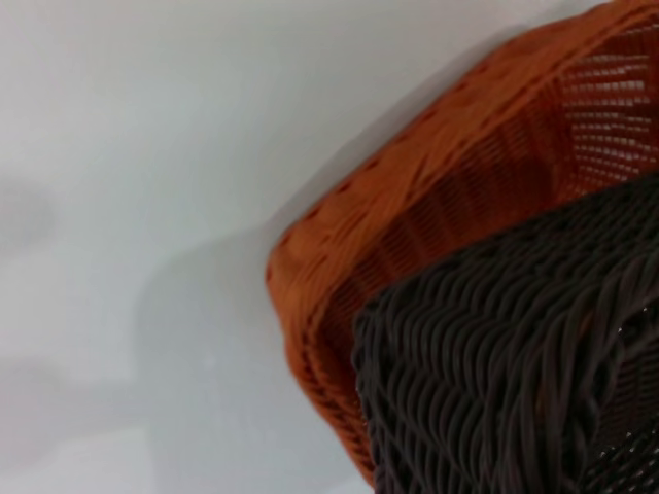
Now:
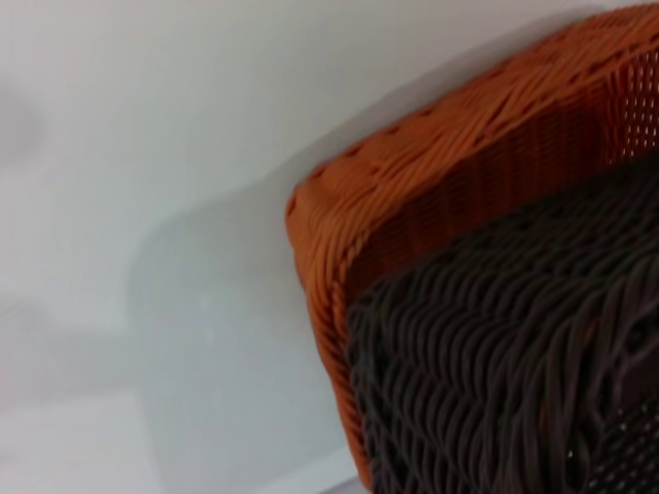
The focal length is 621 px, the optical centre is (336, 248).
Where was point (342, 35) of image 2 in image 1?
[281, 116]
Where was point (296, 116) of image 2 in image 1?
[256, 193]
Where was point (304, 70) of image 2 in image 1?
[254, 153]
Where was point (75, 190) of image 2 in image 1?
[76, 302]
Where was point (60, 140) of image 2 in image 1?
[54, 265]
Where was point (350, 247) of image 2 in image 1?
[313, 314]
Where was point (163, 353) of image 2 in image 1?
[185, 418]
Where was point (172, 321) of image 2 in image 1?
[187, 390]
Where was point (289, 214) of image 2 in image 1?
[268, 280]
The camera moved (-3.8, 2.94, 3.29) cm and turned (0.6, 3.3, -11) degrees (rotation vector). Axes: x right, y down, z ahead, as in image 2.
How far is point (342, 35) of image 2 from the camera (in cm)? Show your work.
Match in image 1: (281, 116)
Lens distortion: small
Without the rotation = (281, 116) rotated by (-0.6, -3.3, 11) degrees = (271, 111)
Shift in y = 111 − 35 = 76 px
Pixels from centre = 111 − 248 = -137 px
Depth = (focal length × move down − pixels from centre × move ahead) ÷ shift = (621 × 2.94 − (-137) × 3.29) ÷ 76 = (1825.74 − (-450.73)) ÷ 76 = 2276.47 ÷ 76 = 30.0 cm
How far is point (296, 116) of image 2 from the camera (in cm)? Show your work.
Match in image 1: (256, 193)
Lens distortion: small
Without the rotation = (256, 193) rotated by (-0.6, -3.3, 11) degrees = (231, 181)
Shift in x = 231 − 296 = -65 px
Pixels from centre = 231 − 336 = -105 px
Depth = (focal length × move right − pixels from centre × move ahead) ÷ shift = (621 × (-3.8) − (-105) × 3.29) ÷ (-65) = (-2359.8 − (-345.45)) ÷ (-65) = -2014.35 ÷ (-65) = 31.0 cm
